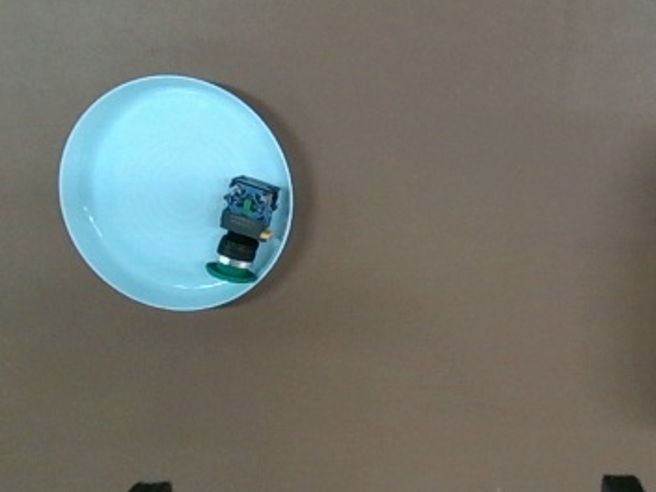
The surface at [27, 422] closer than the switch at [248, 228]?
No.
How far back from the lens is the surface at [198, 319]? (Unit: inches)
Roughly 24.5 inches.
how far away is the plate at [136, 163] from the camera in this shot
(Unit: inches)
Roughly 23.7 inches.
